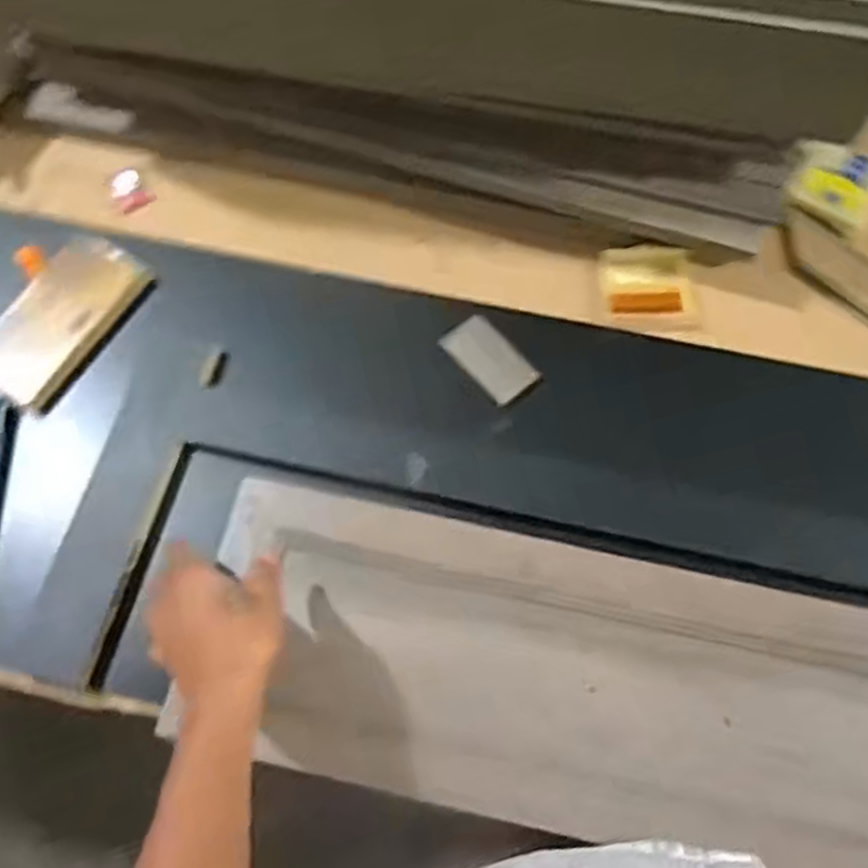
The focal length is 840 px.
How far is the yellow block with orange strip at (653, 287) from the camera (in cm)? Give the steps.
Opposite edges: (598, 287), (692, 287)
Physical span ≈ 8.1 cm
Span in pixels = 692 − 598 = 94 px
Distance from the camera = focal length × physical span ÷ span in pixels = 840 × 8.1 ÷ 94 = 72.4 cm
